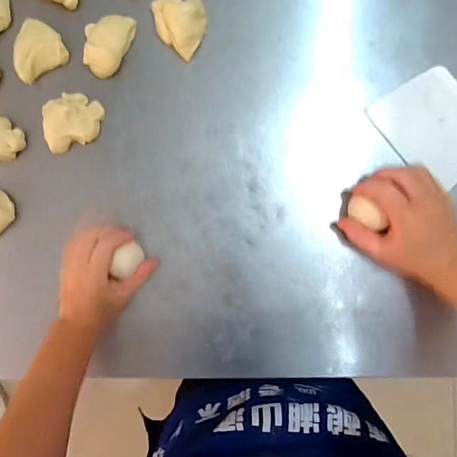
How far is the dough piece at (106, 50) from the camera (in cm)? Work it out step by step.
Edges: (110, 15), (110, 78)
Physical size ≈ 7.6 cm
Size in the image = 78 - 15 = 63 px
Focal length ≈ 410 px
Distance from the camera = focal length × physical size / size in the image = 410 × 7.6 / 63 = 49.5 cm
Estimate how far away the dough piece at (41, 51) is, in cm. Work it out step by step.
Edges: (31, 18), (31, 84)
Physical size ≈ 8.2 cm
Size in the image = 84 - 18 = 66 px
Distance from the camera = focal length × physical size / size in the image = 410 × 8.2 / 66 = 50.9 cm
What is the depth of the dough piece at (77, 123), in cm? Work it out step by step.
Edges: (41, 115), (104, 115)
Physical size ≈ 7.8 cm
Size in the image = 104 - 41 = 63 px
Distance from the camera = focal length × physical size / size in the image = 410 × 7.8 / 63 = 50.8 cm
